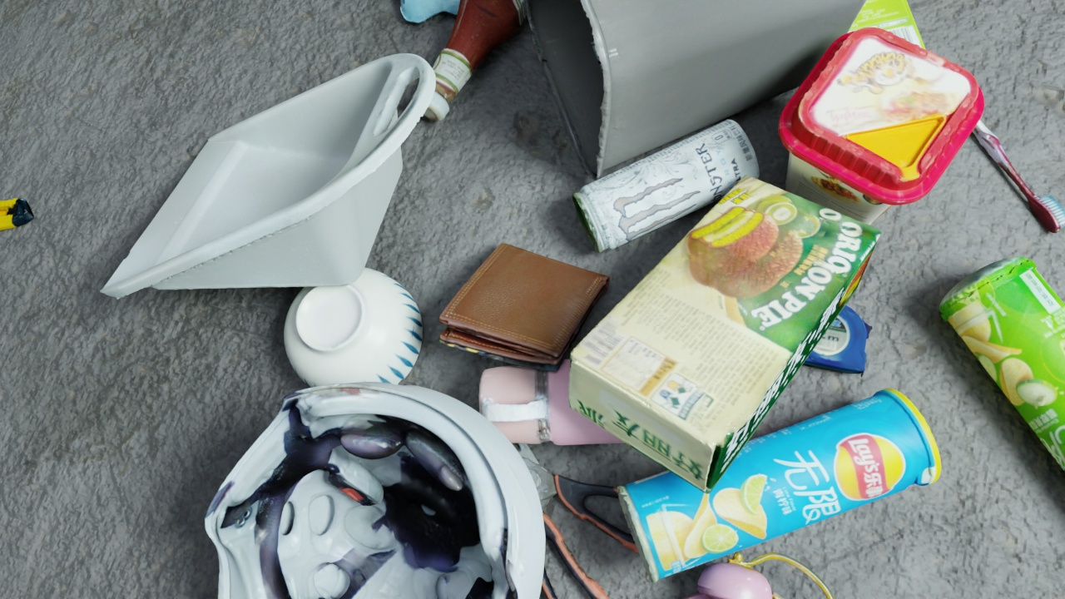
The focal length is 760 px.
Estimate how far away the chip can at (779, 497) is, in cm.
54.0
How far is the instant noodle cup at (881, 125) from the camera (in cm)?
58.5
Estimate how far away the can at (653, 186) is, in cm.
63.5
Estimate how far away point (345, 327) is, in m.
0.605
